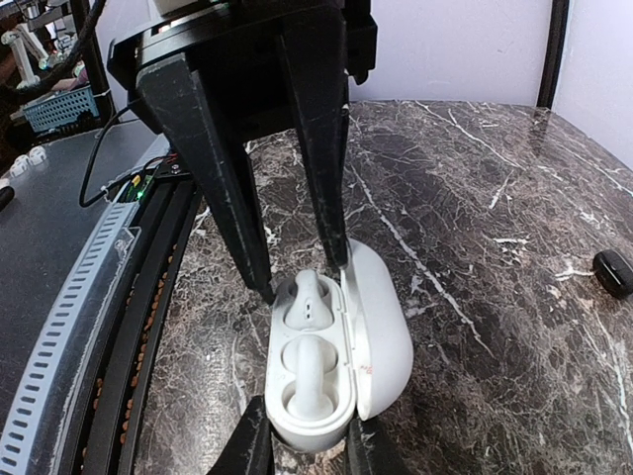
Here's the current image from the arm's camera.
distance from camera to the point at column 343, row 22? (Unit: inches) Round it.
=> About 3 inches
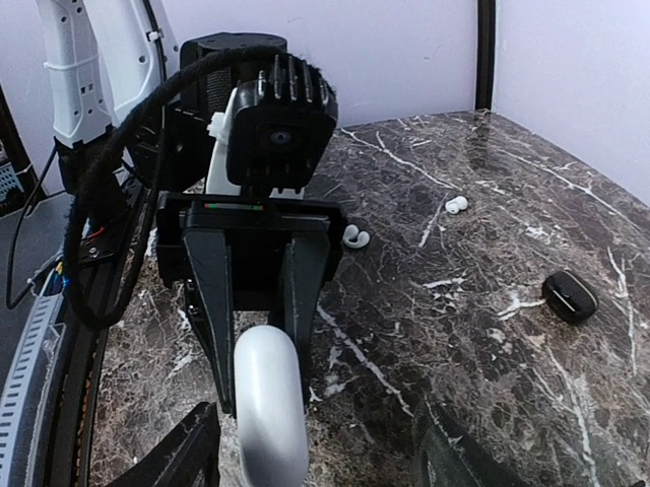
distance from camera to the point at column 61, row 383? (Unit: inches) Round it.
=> About 10 inches
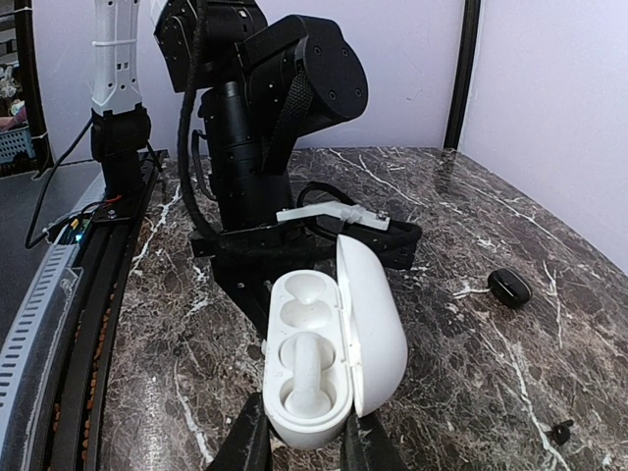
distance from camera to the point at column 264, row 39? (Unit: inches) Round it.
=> About 7 inches
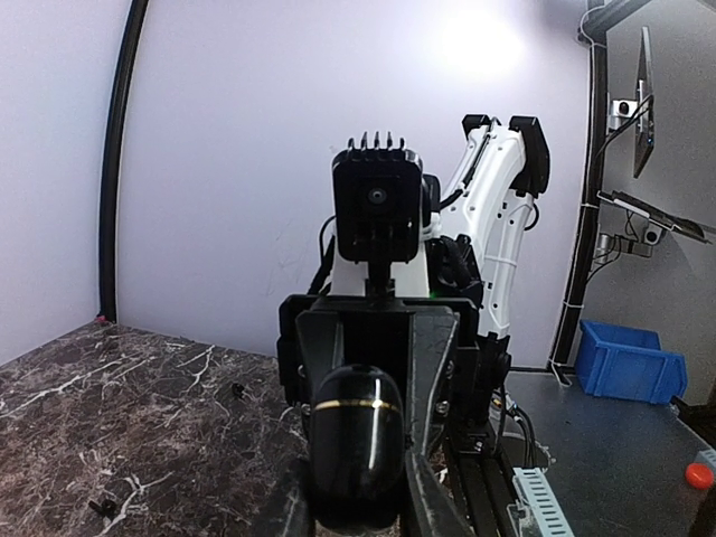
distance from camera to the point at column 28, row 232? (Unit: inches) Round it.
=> About 21 inches
